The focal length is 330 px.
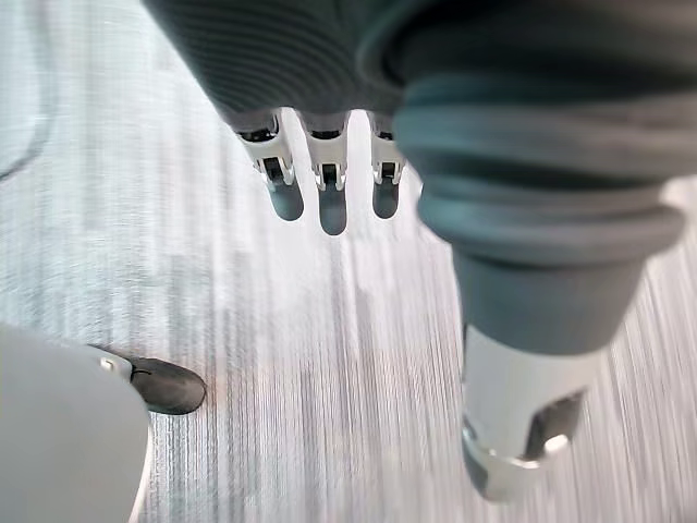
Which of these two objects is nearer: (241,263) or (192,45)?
(192,45)

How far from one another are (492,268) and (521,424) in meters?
0.073

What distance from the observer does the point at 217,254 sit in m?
0.558

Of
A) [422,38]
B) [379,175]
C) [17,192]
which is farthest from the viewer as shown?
[17,192]

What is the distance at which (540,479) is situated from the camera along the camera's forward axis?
807mm

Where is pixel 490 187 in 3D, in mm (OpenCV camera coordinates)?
(23, -14, 57)

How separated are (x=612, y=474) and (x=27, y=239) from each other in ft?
4.827

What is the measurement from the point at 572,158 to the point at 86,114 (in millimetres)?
682

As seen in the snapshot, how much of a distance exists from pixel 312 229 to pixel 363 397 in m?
0.338

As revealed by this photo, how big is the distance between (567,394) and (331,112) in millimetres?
103

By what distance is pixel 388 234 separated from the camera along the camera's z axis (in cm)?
71.2

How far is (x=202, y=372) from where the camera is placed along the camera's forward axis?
52.4 cm

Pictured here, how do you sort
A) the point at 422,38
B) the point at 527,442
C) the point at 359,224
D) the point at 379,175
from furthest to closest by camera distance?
the point at 359,224 > the point at 379,175 > the point at 527,442 > the point at 422,38

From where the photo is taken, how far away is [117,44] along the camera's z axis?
539 mm

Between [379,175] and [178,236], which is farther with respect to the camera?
[178,236]

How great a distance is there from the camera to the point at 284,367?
578mm

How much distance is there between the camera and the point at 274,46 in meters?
0.064

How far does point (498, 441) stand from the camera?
117 mm

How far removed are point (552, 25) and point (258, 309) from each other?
1.885 feet

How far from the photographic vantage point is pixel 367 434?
624 millimetres

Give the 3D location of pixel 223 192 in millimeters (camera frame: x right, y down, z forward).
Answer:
(-234, -138, 577)

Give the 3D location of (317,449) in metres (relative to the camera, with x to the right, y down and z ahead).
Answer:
(-0.070, 0.316, 0.582)
